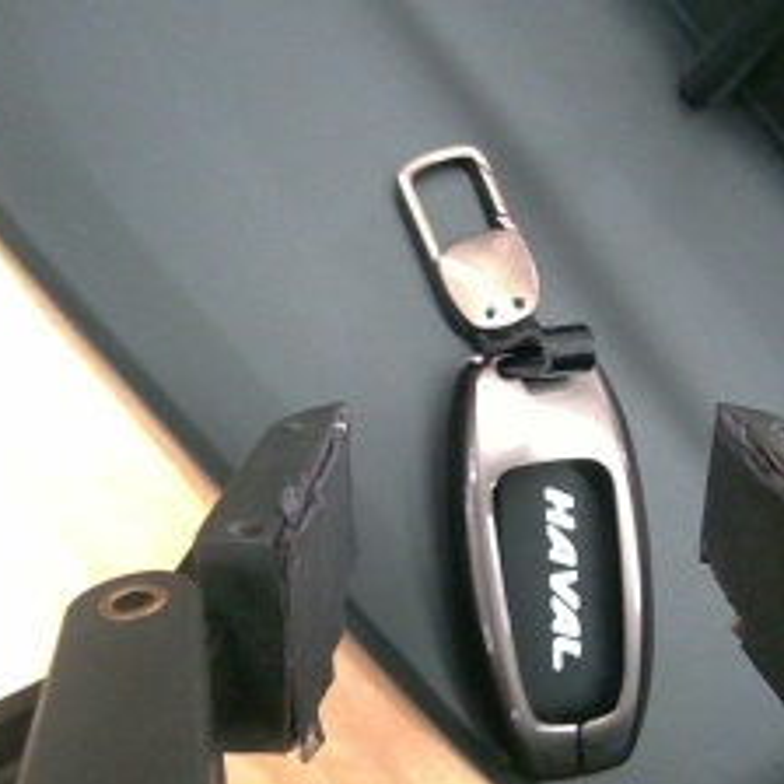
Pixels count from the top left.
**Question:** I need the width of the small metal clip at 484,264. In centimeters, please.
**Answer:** approximately 2.1 cm

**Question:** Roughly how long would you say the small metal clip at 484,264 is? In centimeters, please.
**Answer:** approximately 4.3 cm

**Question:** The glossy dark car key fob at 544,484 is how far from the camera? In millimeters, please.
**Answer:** approximately 155 mm

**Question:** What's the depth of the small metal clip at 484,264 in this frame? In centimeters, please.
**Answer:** approximately 17.0 cm

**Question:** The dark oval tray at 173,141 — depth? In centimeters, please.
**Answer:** approximately 16.4 cm

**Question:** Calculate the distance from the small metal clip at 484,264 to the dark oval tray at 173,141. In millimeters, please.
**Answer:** approximately 73 mm

